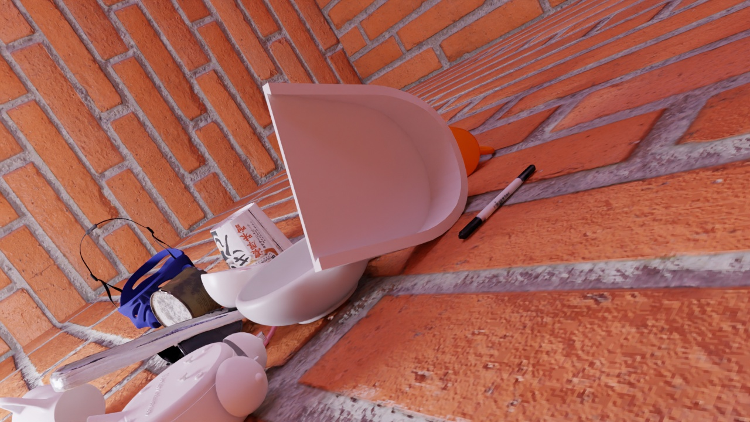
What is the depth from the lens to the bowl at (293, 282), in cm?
63.1
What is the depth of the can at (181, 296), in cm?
87.8
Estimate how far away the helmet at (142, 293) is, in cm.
98.3
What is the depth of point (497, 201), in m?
0.607
